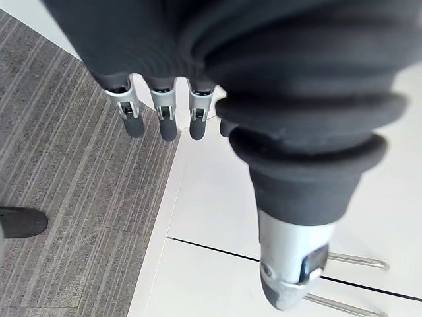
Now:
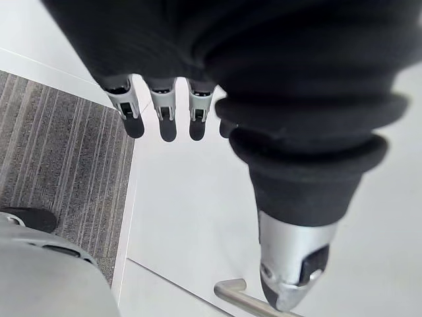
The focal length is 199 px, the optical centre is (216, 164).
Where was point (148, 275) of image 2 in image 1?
[192, 250]
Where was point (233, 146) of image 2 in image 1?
on the gripper
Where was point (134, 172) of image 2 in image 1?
[174, 171]
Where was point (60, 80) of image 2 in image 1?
[137, 90]
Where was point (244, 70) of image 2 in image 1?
on the gripper
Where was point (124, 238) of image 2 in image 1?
[161, 222]
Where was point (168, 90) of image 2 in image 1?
on the gripper
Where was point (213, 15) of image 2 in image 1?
on the gripper
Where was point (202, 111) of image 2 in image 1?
on the gripper
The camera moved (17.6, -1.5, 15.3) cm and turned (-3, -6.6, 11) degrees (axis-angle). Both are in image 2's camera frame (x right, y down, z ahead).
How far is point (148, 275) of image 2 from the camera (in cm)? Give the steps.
In image 1: (192, 250)
Lens distortion: small
Without the rotation = (192, 250) rotated by (3, 6.6, -11) degrees = (231, 238)
Disparity in x = 231 - 148 = 83 px
Pixels from centre = 231 - 216 = 15 px
Depth = (focal length * move right - pixels from centre * move ahead) / disparity = (199 * 17.6 - 15 * 15.3) / 83 = (3502.4 - 229.5) / 83 = 3272.9 / 83 = 39.4 cm
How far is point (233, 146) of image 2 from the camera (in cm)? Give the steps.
In image 1: it moves with the camera, so can't triangulate
Depth ≈ 7.0 cm
